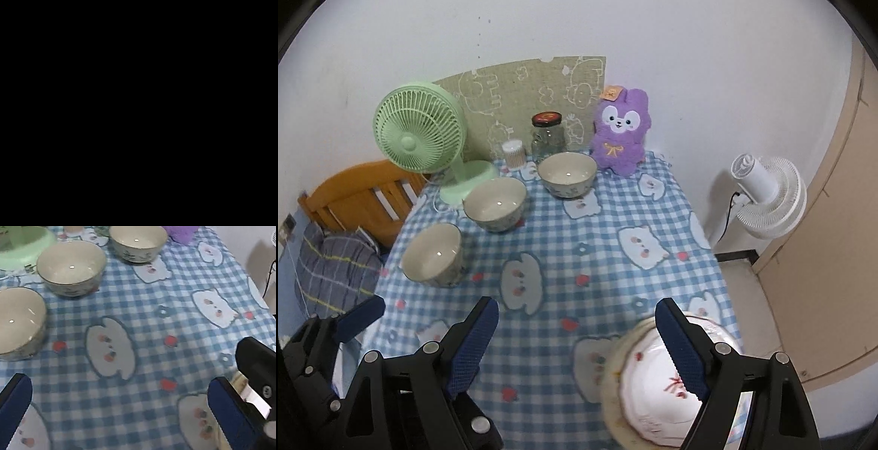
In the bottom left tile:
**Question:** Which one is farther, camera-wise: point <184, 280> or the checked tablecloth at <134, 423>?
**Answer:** Point <184, 280> lies farther out.

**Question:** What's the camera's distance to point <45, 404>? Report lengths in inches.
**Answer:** Close to 12 inches.

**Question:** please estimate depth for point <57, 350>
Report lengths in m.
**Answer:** 0.35 metres.

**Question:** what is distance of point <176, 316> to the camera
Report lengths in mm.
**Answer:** Roughly 410 millimetres from the viewpoint.

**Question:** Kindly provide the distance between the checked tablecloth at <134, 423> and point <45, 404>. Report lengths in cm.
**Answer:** Roughly 13 centimetres in a straight line.

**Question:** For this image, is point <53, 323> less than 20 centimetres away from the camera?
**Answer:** No.

